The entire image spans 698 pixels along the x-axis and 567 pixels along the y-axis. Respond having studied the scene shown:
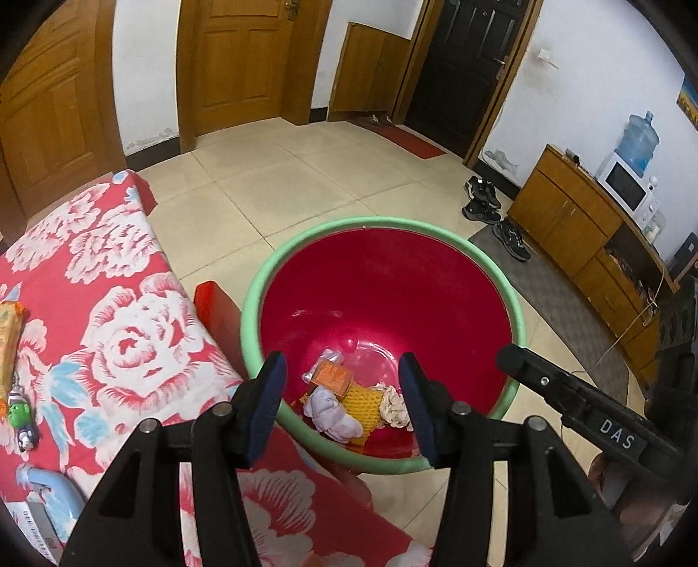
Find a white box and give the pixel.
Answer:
(39, 528)

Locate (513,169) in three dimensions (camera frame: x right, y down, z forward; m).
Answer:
(1.288, -0.920, 1.623)

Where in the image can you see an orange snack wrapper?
(9, 332)

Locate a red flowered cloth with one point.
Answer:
(109,305)

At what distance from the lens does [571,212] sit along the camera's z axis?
1036 mm

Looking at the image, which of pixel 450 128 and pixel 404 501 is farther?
pixel 450 128

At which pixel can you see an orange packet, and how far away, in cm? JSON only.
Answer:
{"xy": [332, 376], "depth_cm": 34.9}

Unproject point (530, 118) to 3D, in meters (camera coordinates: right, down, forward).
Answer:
(1.337, -1.228, 1.299)

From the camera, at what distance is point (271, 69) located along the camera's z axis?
1408 millimetres

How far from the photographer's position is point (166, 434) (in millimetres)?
64

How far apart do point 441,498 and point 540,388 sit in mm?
641

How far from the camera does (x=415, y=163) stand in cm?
166.3

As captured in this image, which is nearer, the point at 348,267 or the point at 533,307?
the point at 348,267

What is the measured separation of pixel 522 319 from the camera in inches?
8.25

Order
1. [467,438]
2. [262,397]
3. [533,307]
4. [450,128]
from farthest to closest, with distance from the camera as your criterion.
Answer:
[450,128] > [533,307] > [262,397] > [467,438]

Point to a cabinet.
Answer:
(580,231)

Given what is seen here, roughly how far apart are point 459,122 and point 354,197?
151.1 centimetres

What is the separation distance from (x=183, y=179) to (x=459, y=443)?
1.491 metres

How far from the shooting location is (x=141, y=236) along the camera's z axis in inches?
6.91

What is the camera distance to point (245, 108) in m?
1.535

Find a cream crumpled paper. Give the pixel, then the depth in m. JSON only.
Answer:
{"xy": [393, 408], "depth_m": 0.325}

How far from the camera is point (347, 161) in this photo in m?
1.463

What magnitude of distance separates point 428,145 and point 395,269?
7.078 feet
